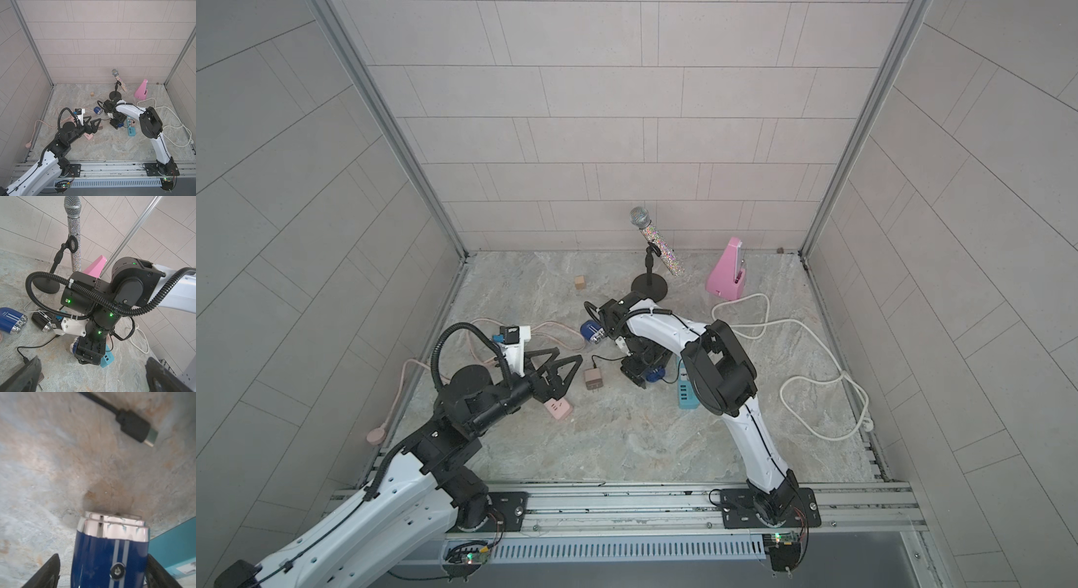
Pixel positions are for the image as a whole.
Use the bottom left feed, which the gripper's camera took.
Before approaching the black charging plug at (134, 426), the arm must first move 1.6 centimetres right and 9.2 centimetres up.
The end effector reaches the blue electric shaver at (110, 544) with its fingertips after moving 0.5 centimetres right, 3.2 centimetres up and 1.4 centimetres back.
